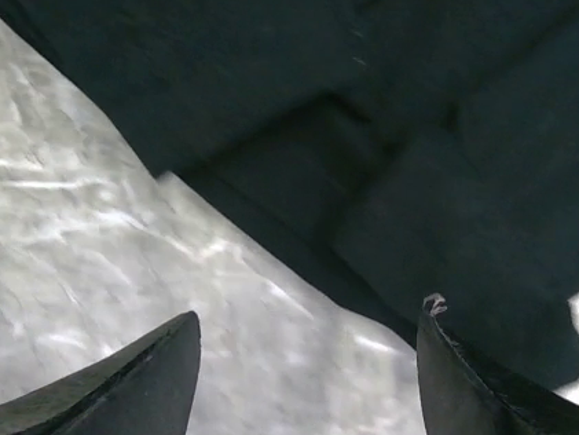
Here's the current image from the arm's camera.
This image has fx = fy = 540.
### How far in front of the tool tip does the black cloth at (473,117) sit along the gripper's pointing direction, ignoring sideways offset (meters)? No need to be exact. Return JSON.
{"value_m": 0.07}

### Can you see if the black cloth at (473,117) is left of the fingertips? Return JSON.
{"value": false}

